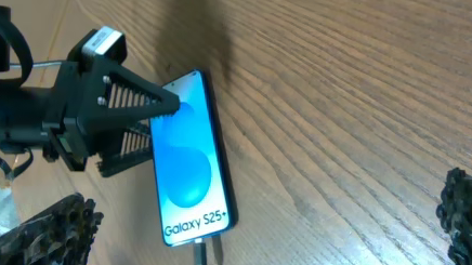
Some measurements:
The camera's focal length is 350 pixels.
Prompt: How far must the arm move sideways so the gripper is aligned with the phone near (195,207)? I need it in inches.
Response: 2.1 in to the left

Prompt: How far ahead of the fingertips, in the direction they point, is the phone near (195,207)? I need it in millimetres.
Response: 165 mm

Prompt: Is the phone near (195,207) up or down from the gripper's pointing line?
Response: down

